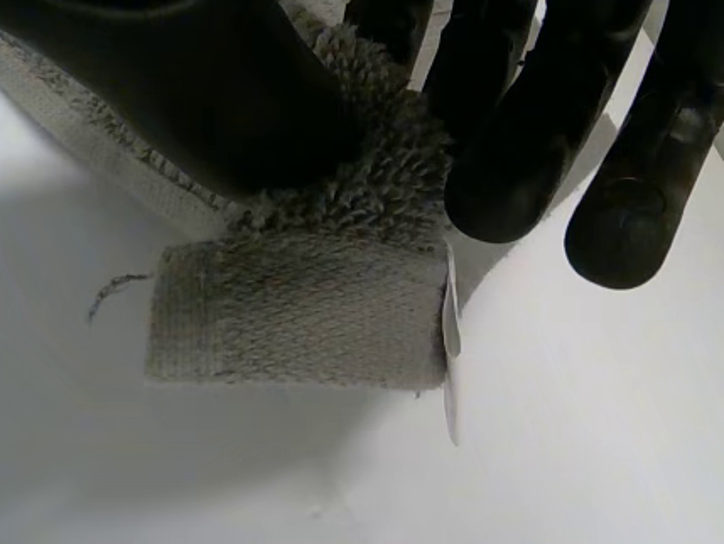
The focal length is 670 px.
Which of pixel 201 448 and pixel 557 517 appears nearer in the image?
pixel 201 448

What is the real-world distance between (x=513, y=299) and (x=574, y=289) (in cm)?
5.0

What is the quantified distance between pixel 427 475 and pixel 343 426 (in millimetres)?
33

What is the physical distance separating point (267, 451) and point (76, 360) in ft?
0.166

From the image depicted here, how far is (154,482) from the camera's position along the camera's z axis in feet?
0.490

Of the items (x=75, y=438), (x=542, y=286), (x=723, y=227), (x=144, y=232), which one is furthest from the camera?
(x=723, y=227)

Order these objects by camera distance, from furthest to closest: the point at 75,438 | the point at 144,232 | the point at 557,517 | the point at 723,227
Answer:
the point at 723,227, the point at 557,517, the point at 144,232, the point at 75,438

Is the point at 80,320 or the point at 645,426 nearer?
the point at 80,320

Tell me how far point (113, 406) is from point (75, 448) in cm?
1.2

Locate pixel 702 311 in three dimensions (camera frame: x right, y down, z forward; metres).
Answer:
(0.207, 0.024, 0.390)

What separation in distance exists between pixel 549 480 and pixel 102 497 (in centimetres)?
15.5

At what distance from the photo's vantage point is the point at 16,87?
169mm

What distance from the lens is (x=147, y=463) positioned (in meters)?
0.150

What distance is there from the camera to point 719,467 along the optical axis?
319mm

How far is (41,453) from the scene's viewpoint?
13.9 cm

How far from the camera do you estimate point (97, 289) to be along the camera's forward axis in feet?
0.532

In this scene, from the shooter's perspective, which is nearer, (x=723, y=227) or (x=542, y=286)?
(x=542, y=286)

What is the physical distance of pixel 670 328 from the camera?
13.82 inches

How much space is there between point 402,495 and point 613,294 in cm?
18.4

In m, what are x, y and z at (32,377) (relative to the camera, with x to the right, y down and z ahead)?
(-0.070, 0.022, 0.145)

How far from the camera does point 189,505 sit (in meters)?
0.152

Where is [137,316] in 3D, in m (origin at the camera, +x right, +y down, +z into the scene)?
(-0.054, 0.011, 0.165)

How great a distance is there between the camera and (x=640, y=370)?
12.12 inches
